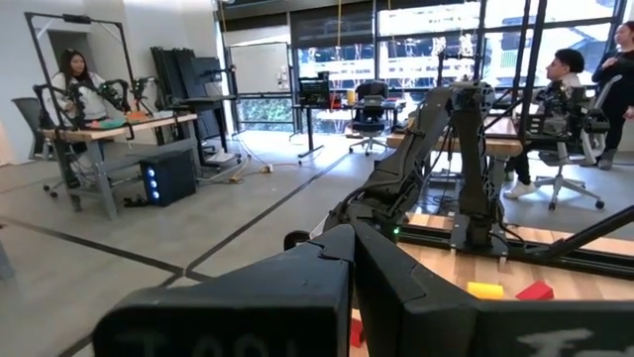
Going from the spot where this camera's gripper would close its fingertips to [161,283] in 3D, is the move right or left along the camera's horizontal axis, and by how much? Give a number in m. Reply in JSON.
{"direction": "left", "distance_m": 1.036}

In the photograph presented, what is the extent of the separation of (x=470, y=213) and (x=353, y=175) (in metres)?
3.175

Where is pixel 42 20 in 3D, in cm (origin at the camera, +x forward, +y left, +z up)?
(363.6, 318.1, 184.1)

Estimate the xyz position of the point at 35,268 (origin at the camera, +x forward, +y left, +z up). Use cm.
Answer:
(229.3, 206.0, -62.6)

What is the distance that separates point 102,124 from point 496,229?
3242 millimetres

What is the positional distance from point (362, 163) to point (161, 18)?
11.331 ft

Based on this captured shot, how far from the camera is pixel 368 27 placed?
467.1cm

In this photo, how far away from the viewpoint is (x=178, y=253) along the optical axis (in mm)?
2405

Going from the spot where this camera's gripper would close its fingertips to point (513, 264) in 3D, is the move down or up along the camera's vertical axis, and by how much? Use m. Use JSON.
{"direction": "down", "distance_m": 0.168}

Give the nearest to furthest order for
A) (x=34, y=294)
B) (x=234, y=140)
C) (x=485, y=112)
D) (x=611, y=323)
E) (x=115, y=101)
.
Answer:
(x=611, y=323) < (x=485, y=112) < (x=34, y=294) < (x=115, y=101) < (x=234, y=140)

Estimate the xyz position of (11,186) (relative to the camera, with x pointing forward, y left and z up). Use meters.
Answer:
(4.045, 3.934, -0.069)

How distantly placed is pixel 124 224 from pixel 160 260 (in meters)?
0.901

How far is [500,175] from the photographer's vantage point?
0.804 meters

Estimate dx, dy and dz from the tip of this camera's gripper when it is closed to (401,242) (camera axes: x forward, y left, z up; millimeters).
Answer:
(727, -202, -140)

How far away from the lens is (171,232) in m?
2.732

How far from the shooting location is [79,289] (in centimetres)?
204.1

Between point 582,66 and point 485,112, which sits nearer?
point 485,112

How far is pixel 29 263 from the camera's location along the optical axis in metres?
2.369

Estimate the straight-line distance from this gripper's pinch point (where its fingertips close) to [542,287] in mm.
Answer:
691

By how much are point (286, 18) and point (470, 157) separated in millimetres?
5109

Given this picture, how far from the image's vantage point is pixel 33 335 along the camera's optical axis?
5.533ft

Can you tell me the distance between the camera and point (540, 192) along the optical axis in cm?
322.0

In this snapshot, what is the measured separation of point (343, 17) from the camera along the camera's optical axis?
4.747 m

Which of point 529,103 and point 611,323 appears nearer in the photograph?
point 611,323

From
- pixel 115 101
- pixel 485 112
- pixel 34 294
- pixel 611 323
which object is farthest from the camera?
pixel 115 101

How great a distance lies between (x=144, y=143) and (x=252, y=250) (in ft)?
8.360

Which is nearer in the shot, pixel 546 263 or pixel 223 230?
pixel 546 263
